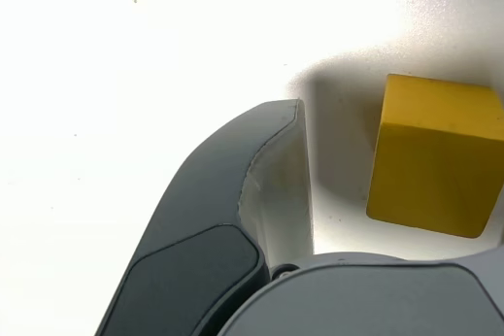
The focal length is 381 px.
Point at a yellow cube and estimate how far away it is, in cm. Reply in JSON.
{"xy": [440, 153], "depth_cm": 11.4}
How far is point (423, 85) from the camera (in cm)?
13.6
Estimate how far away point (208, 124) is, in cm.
17.8
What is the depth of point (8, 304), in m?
0.34
